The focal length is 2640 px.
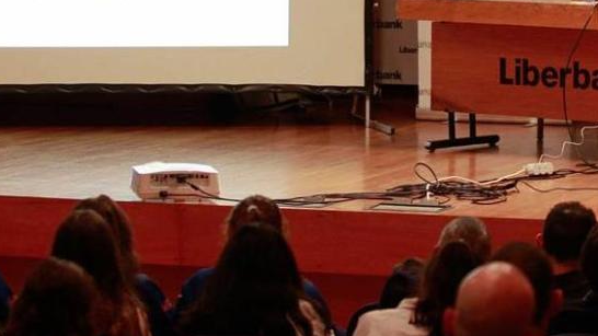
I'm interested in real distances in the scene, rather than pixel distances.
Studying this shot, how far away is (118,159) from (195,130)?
228 cm

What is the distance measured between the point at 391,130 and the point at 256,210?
7.93 m

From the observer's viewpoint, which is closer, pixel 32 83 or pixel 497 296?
pixel 497 296

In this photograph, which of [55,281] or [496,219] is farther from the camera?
[496,219]

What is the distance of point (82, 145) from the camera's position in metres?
15.8

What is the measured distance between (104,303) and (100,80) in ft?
31.3

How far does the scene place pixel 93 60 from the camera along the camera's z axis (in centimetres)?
1696

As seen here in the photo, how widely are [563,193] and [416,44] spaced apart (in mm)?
6537

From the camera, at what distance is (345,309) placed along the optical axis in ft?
39.1

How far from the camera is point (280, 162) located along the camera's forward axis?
1461 cm

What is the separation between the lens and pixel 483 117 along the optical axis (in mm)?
17557

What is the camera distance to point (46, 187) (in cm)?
1294

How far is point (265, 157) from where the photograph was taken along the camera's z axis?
15.0m

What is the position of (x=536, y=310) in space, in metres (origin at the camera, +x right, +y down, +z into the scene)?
(0.57, 0.34, 6.36)

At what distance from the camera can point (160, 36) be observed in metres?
16.9

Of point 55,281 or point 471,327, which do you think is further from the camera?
point 55,281

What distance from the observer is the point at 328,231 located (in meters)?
11.7

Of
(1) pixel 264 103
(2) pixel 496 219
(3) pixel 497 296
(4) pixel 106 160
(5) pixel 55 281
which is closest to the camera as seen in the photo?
(3) pixel 497 296

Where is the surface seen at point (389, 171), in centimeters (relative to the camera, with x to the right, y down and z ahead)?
(48, 2, 1393)

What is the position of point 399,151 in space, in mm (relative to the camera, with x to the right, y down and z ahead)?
(582, -95, 15307)

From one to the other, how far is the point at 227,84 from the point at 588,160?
343 centimetres

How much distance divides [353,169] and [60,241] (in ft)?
21.2

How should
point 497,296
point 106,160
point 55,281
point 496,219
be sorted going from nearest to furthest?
point 497,296
point 55,281
point 496,219
point 106,160
